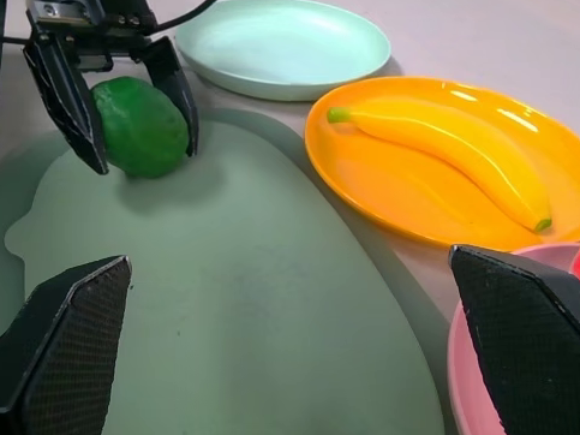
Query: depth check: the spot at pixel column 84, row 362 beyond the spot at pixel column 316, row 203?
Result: no
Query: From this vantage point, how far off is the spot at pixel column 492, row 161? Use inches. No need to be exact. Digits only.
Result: 12
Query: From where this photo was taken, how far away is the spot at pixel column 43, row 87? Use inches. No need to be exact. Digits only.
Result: 10
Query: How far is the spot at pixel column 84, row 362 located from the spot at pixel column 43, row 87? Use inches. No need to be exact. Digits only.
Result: 9
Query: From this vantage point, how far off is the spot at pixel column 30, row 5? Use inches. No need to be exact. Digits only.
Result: 10
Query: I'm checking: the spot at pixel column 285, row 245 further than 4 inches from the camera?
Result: yes
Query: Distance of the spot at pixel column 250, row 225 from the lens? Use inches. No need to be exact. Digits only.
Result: 11
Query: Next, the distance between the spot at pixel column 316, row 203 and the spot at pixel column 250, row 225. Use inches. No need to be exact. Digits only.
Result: 2
